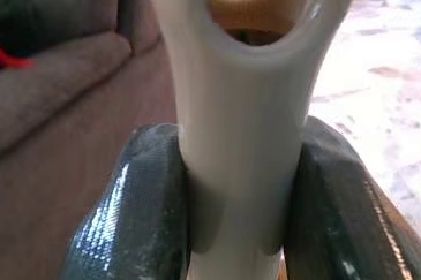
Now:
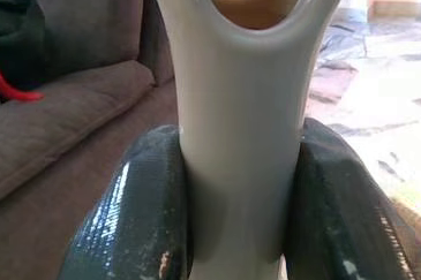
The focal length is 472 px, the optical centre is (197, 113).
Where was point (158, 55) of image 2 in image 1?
[134, 27]
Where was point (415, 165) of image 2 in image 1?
[369, 124]
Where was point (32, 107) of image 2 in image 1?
[26, 72]
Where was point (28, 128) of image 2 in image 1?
[23, 90]
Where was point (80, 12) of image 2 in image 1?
out of view
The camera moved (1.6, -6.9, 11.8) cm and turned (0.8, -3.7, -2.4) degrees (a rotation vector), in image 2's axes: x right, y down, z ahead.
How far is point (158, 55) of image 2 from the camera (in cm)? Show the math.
In image 1: (134, 27)
Lens distortion: small
With the camera's turn undone = (134, 27) rotated by (-0.8, 3.7, 2.4) degrees = (168, 32)
Disparity in y = 32 - 55 = -23 px
Pixels from centre = 32 - 113 = -81 px
Depth = (focal length * move down - pixels from centre * move ahead) / disparity = (472 * (-6.9) - (-81) * 11.8) / (-23) = (-3256.8 - (-955.8)) / (-23) = -2301 / (-23) = 100.0 cm
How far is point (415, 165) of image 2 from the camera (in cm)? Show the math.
In image 1: (369, 124)
Lens distortion: small
With the camera's turn undone = (369, 124) rotated by (-0.8, 3.7, 2.4) degrees = (404, 139)
Disparity in y = 139 - 165 = -26 px
Pixels from centre = 139 - 113 = 26 px
Depth = (focal length * move down - pixels from centre * move ahead) / disparity = (472 * (-6.9) - 26 * 11.8) / (-26) = (-3256.8 - 306.8) / (-26) = -3563.6 / (-26) = 137.1 cm
